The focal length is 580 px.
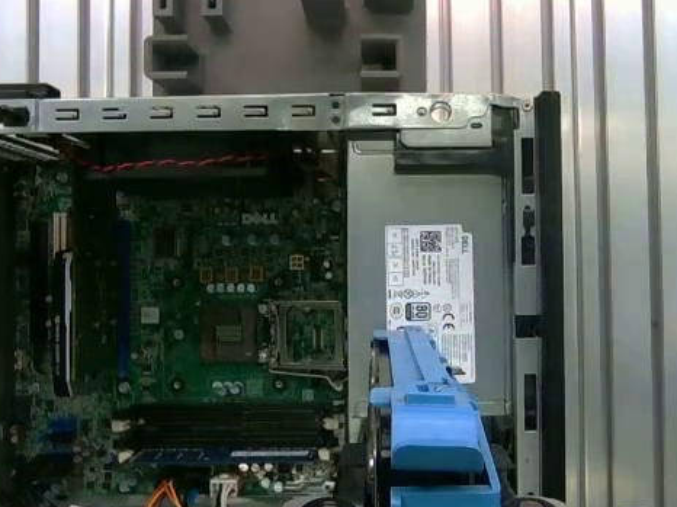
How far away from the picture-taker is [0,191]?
42.7cm

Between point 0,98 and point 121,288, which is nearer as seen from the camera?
point 0,98

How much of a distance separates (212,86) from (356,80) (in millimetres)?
109

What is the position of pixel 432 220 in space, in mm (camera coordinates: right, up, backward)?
(46, 16, -280)

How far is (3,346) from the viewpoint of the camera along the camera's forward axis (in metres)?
0.426

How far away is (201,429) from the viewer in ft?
1.385

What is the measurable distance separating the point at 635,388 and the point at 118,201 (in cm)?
41.1

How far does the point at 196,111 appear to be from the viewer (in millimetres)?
272

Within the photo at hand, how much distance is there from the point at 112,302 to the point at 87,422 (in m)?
0.096

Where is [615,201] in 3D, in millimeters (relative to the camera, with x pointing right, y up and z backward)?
(213, 40, -428)

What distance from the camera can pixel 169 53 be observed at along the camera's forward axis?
16.48 inches

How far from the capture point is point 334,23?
436 millimetres

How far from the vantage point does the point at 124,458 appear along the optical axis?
0.408 meters

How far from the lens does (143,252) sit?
1.421 feet

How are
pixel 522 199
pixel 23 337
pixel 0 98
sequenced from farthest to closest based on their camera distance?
pixel 23 337 > pixel 0 98 > pixel 522 199

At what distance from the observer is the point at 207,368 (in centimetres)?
42.8

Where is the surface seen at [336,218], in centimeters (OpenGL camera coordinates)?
(-0.1, 2.6, -42.4)

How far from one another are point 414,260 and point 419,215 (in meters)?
0.022

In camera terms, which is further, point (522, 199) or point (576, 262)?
point (576, 262)

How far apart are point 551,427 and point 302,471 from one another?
0.706 ft

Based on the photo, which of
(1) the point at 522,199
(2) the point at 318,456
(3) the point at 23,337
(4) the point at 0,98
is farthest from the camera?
(3) the point at 23,337

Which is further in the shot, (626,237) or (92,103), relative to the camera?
(626,237)

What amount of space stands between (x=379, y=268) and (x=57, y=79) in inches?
12.99
